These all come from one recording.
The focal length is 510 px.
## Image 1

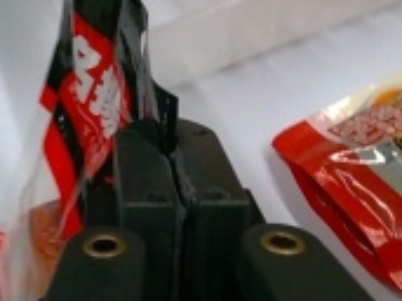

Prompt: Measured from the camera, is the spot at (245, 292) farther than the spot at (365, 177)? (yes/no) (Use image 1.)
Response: No

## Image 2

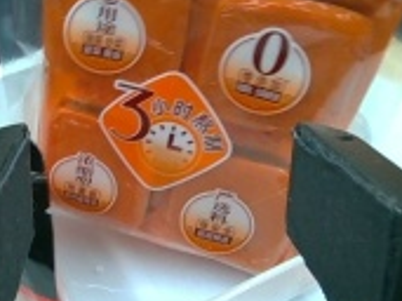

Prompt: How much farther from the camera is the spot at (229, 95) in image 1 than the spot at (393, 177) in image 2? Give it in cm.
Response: 17.5 cm

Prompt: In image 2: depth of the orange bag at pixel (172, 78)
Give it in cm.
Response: 21.7 cm

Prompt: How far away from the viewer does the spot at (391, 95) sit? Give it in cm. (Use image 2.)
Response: 22.3 cm

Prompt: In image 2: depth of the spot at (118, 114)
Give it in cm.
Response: 22.9 cm

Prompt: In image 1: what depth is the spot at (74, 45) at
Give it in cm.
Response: 13.2 cm

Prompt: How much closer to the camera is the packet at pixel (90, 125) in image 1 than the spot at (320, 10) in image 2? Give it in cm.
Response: 6.1 cm

